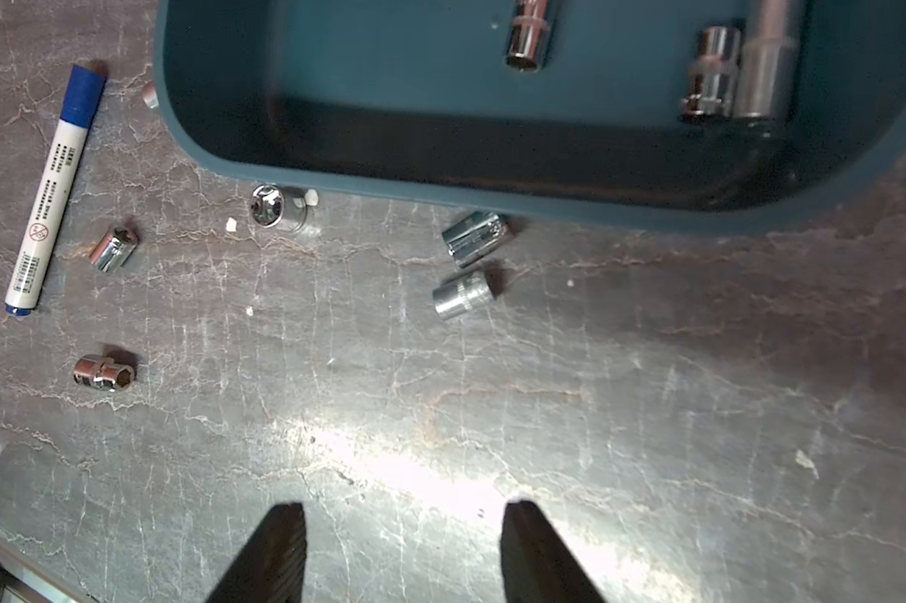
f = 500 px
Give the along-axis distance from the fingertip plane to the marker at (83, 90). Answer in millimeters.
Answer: 233 millimeters
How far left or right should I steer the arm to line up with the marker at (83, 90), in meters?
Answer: left by 0.184 meters
